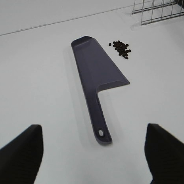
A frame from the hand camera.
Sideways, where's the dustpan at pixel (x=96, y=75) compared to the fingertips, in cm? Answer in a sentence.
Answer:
The left-right offset of the dustpan at pixel (x=96, y=75) with respect to the end effector is 1.3 cm to the right.
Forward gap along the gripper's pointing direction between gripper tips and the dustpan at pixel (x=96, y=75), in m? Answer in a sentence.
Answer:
Measured along the approach axis, the fingertips are short of the dustpan at pixel (x=96, y=75) by 0.382 m.
